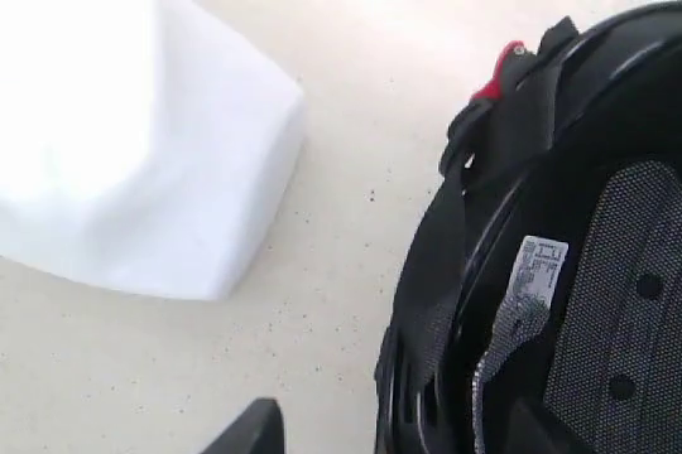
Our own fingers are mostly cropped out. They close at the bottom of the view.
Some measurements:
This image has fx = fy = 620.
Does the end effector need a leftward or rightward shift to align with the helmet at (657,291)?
right

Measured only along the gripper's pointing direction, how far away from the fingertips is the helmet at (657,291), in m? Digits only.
0.182

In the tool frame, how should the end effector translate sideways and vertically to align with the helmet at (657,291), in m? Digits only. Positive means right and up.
(0.127, -0.042)

